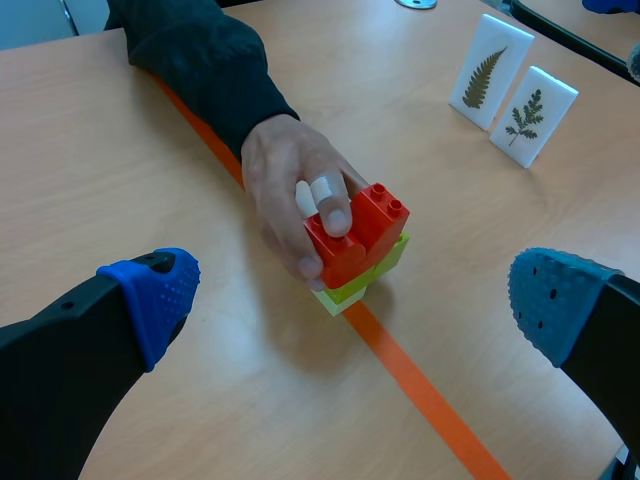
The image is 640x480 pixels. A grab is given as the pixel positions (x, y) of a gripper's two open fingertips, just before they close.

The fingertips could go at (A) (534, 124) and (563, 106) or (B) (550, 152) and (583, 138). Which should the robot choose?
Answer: A

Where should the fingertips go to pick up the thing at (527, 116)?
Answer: [[507, 84], [570, 129]]

